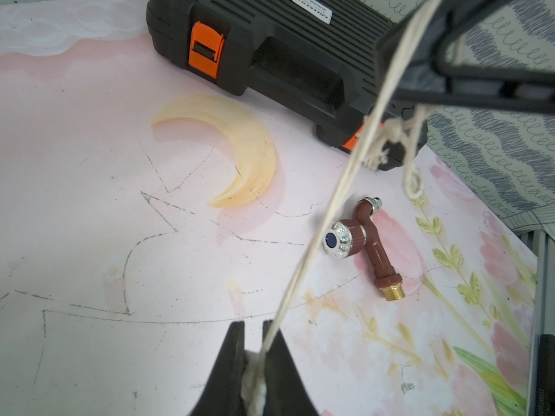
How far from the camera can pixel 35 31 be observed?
0.230 m

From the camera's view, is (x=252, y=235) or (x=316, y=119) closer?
(x=252, y=235)

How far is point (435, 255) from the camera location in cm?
34.9

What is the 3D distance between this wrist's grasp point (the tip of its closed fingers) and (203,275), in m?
0.128

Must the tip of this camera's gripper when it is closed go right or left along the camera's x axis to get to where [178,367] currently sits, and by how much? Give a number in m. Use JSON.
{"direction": "left", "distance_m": 0.067}

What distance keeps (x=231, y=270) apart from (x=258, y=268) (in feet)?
0.089

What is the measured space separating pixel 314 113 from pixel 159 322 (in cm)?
27.0

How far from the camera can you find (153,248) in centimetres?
20.0

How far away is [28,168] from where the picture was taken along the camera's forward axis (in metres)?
0.180

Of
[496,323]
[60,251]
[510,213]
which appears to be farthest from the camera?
[510,213]

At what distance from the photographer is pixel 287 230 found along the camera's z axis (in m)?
0.265

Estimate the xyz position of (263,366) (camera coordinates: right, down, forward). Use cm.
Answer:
(-0.5, 4.8, 7.7)

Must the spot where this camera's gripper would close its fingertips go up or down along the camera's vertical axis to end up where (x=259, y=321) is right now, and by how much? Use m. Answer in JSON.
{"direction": "down", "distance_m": 0.049}

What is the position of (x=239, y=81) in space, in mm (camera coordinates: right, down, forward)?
(-48, -146, 281)

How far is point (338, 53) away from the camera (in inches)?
12.20

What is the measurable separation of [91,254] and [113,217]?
33 mm

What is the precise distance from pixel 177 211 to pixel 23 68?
8.34 inches

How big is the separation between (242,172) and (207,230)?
0.260ft

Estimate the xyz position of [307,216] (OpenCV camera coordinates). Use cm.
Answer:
(3.3, 0.9, 28.3)

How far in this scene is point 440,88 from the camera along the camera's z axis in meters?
0.070

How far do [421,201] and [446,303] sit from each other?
13.7cm

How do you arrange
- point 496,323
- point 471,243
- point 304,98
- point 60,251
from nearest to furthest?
1. point 60,251
2. point 304,98
3. point 496,323
4. point 471,243

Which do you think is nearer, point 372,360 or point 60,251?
point 60,251

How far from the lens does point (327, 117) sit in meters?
0.300

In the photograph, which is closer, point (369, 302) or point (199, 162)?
point (199, 162)

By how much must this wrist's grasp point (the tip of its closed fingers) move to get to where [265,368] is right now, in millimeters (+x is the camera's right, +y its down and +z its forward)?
(6, -2, -23)

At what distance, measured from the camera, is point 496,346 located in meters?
0.324
